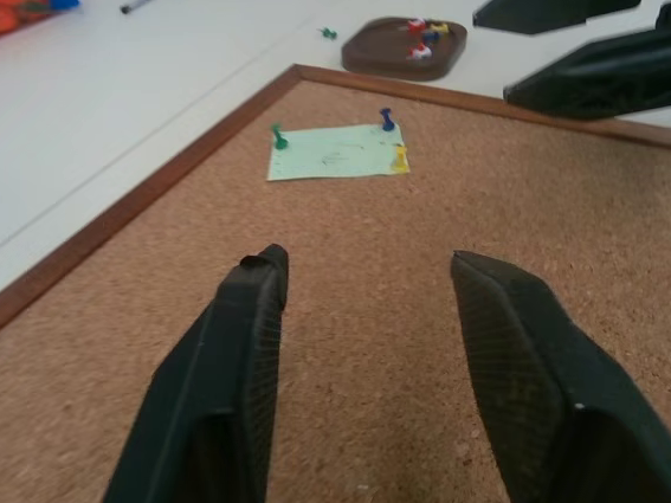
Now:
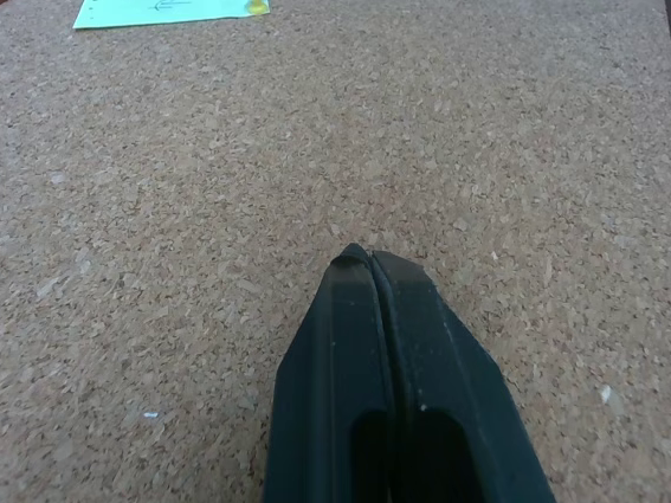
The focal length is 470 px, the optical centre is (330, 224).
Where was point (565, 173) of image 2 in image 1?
[649, 331]
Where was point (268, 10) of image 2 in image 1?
[408, 169]
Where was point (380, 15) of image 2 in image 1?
[497, 178]
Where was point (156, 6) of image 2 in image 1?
[324, 161]
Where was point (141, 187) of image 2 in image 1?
[333, 317]
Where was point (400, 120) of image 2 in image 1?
hidden
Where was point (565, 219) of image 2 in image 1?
[648, 370]
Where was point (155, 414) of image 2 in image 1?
[363, 486]
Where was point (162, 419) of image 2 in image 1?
[368, 490]
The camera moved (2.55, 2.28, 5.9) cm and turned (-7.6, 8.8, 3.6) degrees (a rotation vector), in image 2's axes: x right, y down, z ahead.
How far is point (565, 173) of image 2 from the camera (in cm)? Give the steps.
In image 1: (649, 331)
Lens distortion: small
Corrected for the turn = (649, 331) rotated by (7.6, -8.8, -3.6) degrees = (552, 245)
Disparity in y = 245 − 173 = 72 px
Pixels from centre = 245 − 224 = 21 px
Depth = (focal length × move down − pixels from centre × move ahead) / disparity = (470 × 2.28 − 21 × 5.9) / 72 = (1071.6 − 123.9) / 72 = 947.7 / 72 = 13.2 cm
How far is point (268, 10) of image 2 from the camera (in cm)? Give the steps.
In image 1: (408, 169)
Lens distortion: small
Corrected for the turn = (408, 169) rotated by (7.6, -8.8, -3.6) degrees = (330, 103)
Disparity in y = 103 − 10 = 93 px
Pixels from centre = 103 − 224 = -121 px
Depth = (focal length × move down − pixels from centre × move ahead) / disparity = (470 × 2.28 − (-121) × 5.9) / 93 = (1071.6 − (-713.9)) / 93 = 1785.5 / 93 = 19.2 cm
